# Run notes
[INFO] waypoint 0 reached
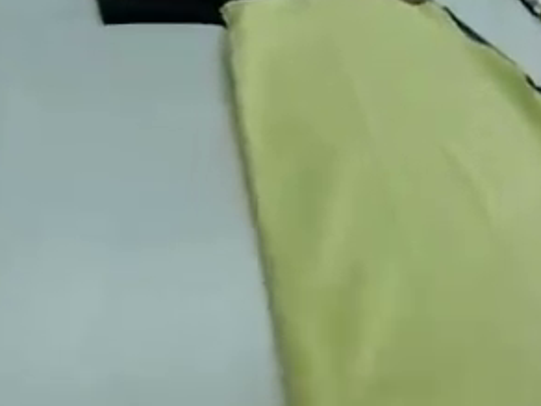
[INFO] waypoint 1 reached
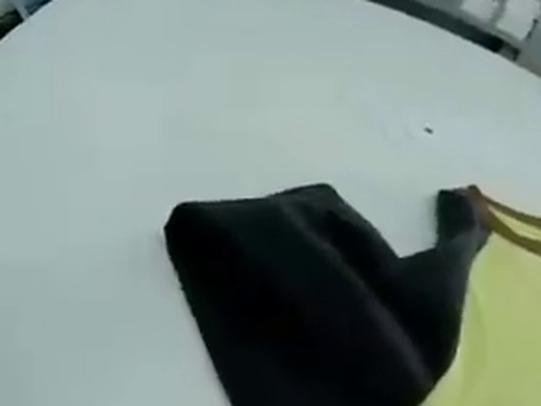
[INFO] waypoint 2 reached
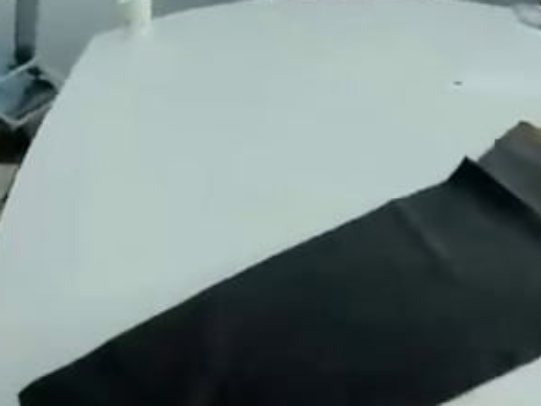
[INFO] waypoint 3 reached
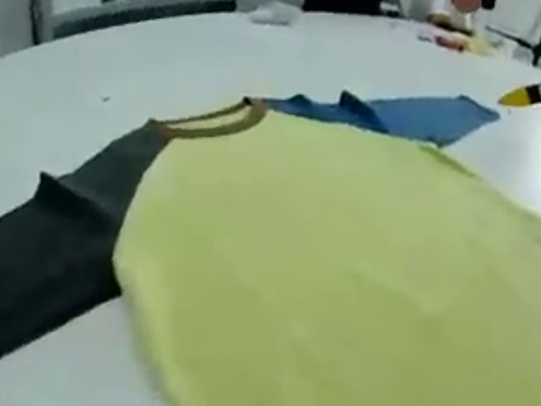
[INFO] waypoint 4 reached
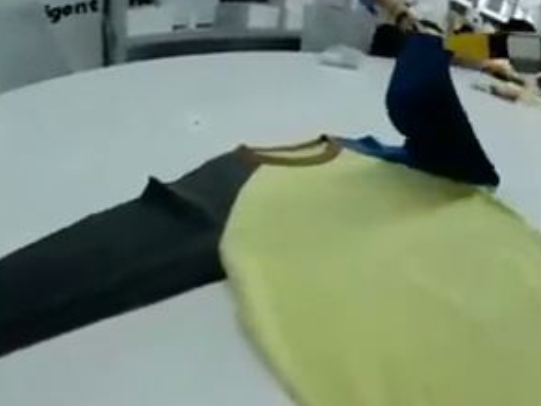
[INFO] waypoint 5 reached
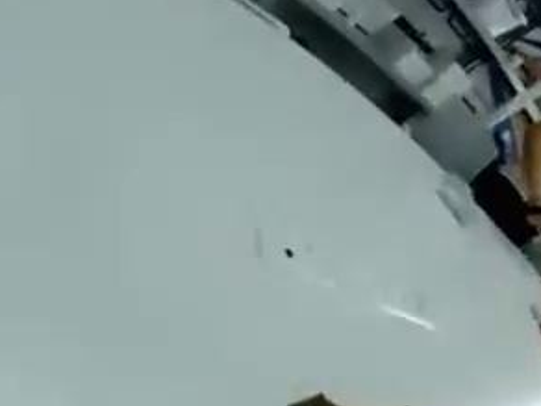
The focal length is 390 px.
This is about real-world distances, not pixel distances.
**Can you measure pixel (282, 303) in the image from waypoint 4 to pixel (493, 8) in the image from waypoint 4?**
about 169.6 inches

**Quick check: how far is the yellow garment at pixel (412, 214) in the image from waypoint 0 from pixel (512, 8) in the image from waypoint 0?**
about 37.7 inches

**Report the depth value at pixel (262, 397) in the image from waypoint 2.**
about 6.2 inches

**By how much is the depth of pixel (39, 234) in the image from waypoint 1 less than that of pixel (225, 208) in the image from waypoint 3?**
3.6 inches

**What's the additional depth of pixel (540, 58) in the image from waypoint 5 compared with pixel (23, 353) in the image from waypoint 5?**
about 81.9 inches

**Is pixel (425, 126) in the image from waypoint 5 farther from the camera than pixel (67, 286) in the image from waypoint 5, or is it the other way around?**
pixel (425, 126) in the image from waypoint 5

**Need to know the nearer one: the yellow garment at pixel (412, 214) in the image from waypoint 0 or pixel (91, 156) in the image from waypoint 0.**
pixel (91, 156) in the image from waypoint 0

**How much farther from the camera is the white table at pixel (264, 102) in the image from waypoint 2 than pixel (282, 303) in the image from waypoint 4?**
4.8 inches

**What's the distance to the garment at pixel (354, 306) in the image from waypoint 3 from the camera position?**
about 8.6 inches

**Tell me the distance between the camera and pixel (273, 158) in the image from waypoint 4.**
about 17.8 inches

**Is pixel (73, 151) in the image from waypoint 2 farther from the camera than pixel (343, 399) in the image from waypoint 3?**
yes

